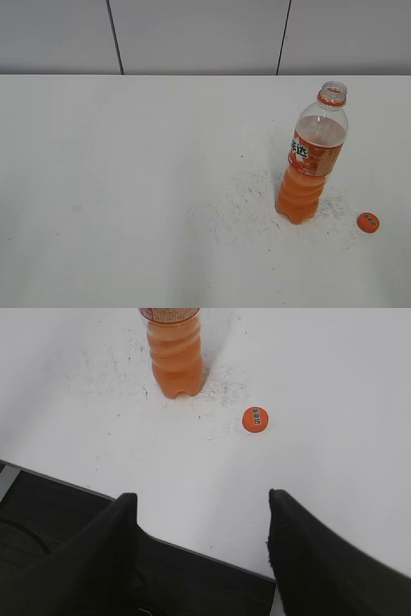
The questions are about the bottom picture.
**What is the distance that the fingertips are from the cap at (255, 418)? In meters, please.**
0.243 m

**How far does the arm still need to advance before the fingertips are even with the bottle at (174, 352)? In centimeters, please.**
22.4 cm

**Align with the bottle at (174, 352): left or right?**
Left

